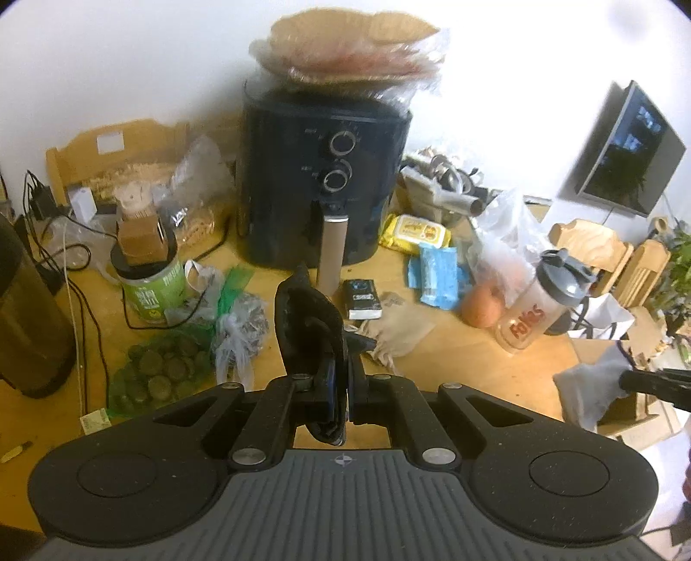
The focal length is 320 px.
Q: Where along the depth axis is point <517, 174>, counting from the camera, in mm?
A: 936
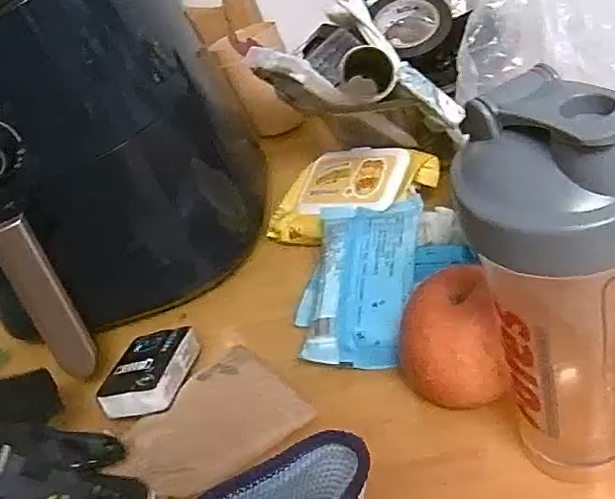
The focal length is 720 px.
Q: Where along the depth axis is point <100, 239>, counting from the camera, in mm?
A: 493
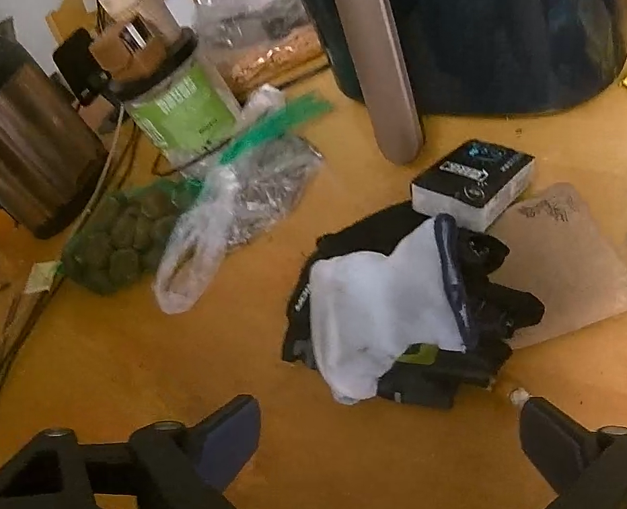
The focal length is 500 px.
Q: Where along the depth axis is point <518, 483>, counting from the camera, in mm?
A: 203
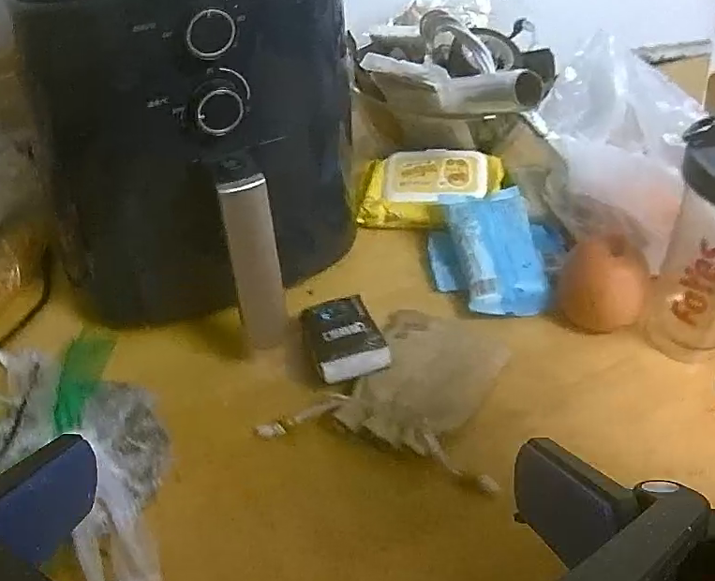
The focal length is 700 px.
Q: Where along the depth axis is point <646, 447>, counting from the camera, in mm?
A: 443
